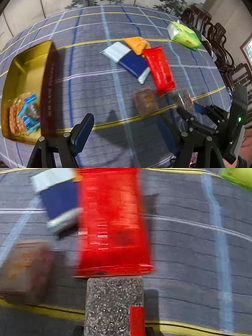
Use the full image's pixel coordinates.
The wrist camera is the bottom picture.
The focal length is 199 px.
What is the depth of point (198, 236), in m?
0.173
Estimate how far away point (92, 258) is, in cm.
15.3
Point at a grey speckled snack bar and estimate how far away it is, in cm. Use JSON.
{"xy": [115, 323], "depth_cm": 10.5}
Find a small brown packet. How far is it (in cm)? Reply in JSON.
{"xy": [27, 268], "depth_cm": 13.6}
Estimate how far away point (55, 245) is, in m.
0.175
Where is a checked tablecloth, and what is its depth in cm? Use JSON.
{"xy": [229, 281], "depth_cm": 14.8}
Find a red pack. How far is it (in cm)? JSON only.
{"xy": [113, 220], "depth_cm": 15.7}
